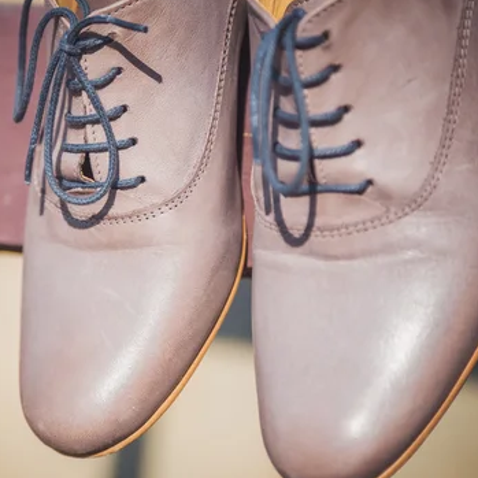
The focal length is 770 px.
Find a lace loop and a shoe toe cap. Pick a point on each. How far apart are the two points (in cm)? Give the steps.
Lace loop: pixel (73, 81), depth ≈ 31.0 cm
Shoe toe cap: pixel (114, 340), depth ≈ 29.1 cm
Difference in the image plane ≈ 10.4 cm
Depth difference = 31.0 - 29.1 = 1.9 cm
Total distance = √(difference in the image plane² + depth difference²) = √(10.4² + 1.9²) = 10.6 cm
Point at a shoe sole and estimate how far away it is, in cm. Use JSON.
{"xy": [463, 374], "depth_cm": 26.7}
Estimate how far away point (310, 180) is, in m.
0.284
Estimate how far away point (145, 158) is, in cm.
30.4
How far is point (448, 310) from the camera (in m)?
0.261
